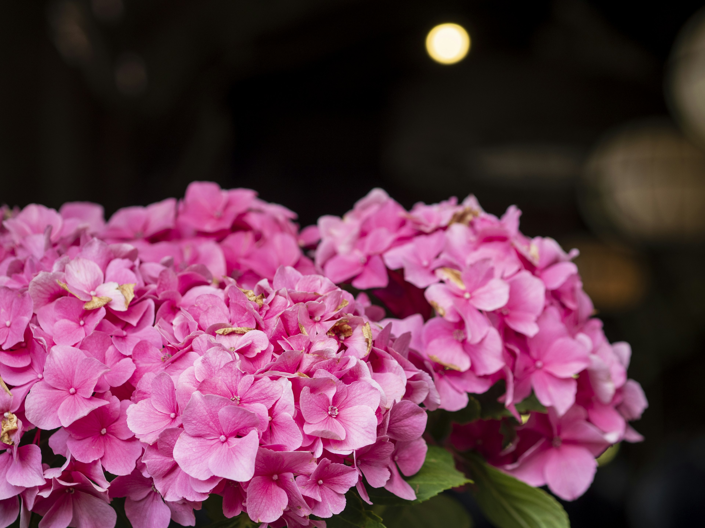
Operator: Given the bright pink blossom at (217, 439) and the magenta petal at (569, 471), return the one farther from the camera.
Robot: The magenta petal.
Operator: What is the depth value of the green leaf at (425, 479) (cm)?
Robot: 36.9 cm.
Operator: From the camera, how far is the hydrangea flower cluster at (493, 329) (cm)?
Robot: 38.9 cm.
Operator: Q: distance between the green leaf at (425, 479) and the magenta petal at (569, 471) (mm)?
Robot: 92 mm.
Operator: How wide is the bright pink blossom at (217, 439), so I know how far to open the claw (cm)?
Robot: 4.0 cm.
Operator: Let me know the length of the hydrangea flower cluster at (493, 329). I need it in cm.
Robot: 18.8 cm.
